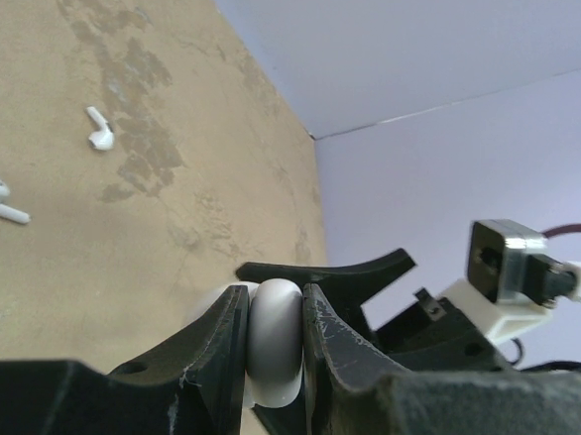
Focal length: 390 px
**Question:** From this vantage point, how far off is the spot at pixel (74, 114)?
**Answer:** 0.271 meters or so.

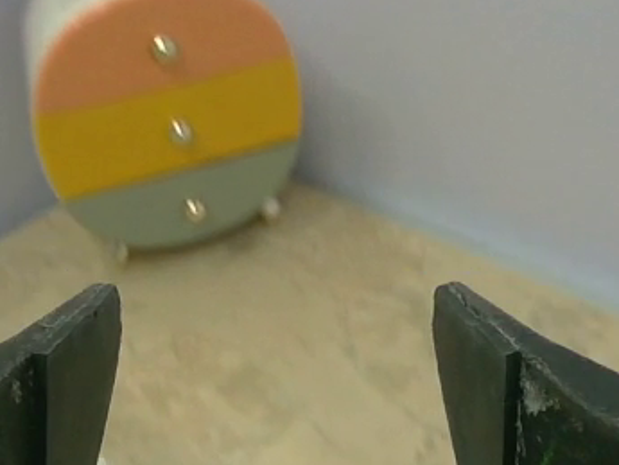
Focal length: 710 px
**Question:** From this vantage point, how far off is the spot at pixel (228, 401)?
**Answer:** 0.536 meters or so.

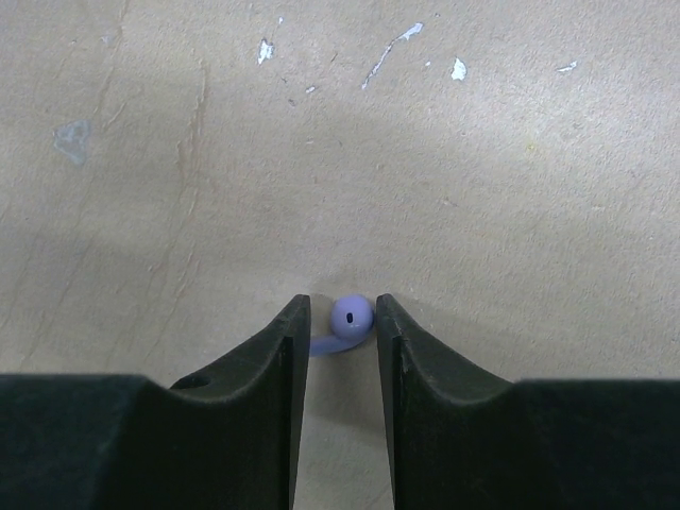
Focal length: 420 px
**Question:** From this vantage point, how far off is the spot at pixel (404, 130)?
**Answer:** 0.150 meters or so.

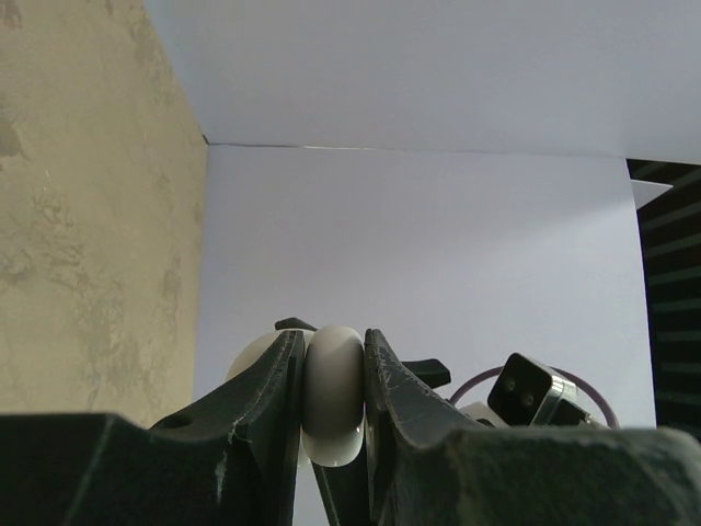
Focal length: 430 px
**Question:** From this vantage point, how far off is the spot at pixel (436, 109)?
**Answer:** 0.767 meters or so.

